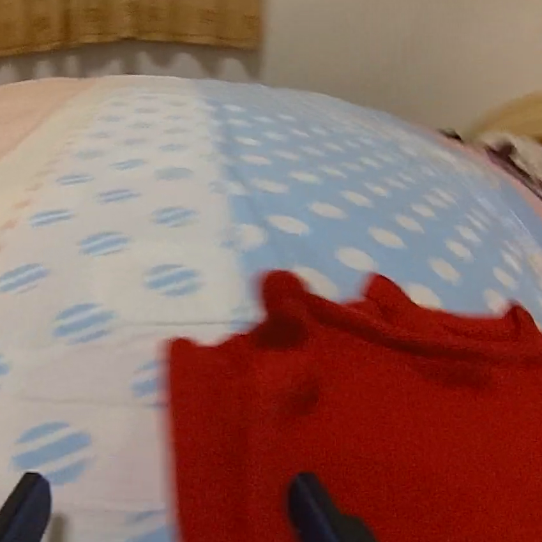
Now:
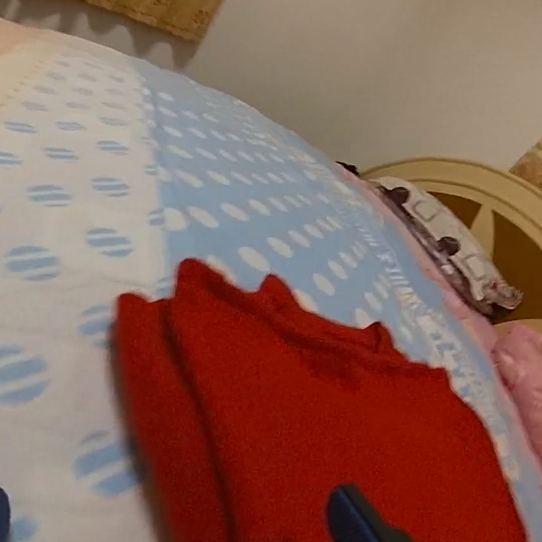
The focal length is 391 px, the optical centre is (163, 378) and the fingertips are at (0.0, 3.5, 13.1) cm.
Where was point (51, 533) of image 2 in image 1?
out of view
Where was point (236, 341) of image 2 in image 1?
[326, 367]
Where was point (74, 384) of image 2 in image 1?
[121, 457]
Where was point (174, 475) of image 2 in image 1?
out of view
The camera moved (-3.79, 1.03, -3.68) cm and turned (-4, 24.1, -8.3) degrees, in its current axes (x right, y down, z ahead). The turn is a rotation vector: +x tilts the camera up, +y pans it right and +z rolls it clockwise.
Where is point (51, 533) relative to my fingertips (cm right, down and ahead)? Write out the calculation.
Same point in image 1: out of view, so can't triangulate
Depth by eye ≈ 12.2 cm
Right of the camera ≈ -3.8 cm
Down from the camera ≈ 5.3 cm
Offset = (right, down, depth) − fingertips = (-3.8, 5.3, 12.2) − (0.0, 3.5, 13.1) = (-3.8, 1.8, -0.9) cm
Is that point where the fingertips would close? maybe
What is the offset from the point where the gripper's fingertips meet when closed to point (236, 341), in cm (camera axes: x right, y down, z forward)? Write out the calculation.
Same point in image 1: (326, 367)
Lens distortion: small
Corrected for the turn = (326, 367) rotated by (4, -24.1, 8.3) degrees = (155, 352)
Disparity in x = 155 − 236 = -81 px
Pixels from centre = 155 − 163 = -8 px
Depth = (focal length × move right − pixels from centre × move ahead) ÷ disparity = (391 × (-3.79) − (-8) × (-3.68)) ÷ (-81) = (-1481.89 − 29.44) ÷ (-81) = -1511.33 ÷ (-81) = 18.7 cm
Right of the camera = (x − centre x) × depth ÷ focal length = (236 − 163) × 18.7 ÷ 391 = 3.5 cm
Down from the camera = (y − centre y) × depth ÷ focal length = (341 − 378) × 18.7 ÷ 391 = -1.8 cm
Offset = (right, down, depth) − fingertips = (3.5, -1.8, 18.7) − (0.0, 3.5, 13.1) = (3.5, -5.3, 5.6) cm
Is that point where the fingertips would close? no
